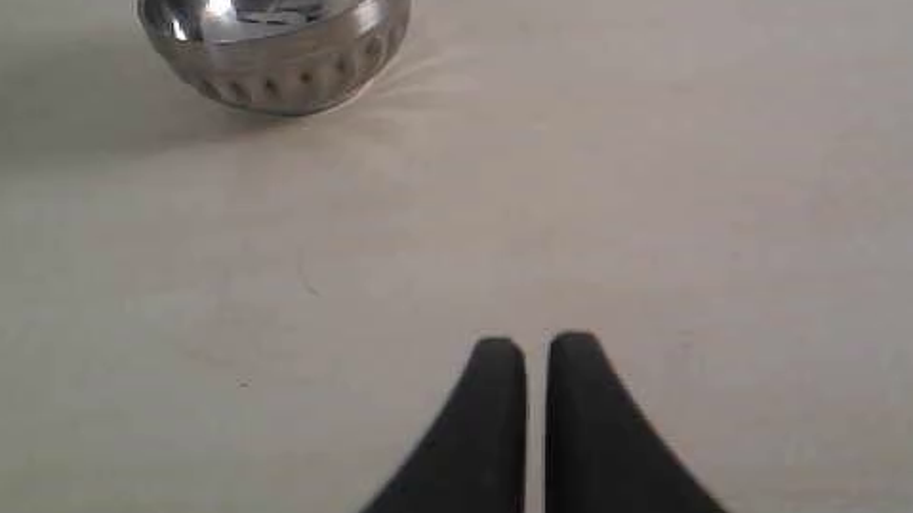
**Question:** Measure the gap from the fingertips to the plain steel bowl @ (298, 39). Answer in centimeters. Roughly is fine.
**Answer:** Roughly 33 cm.

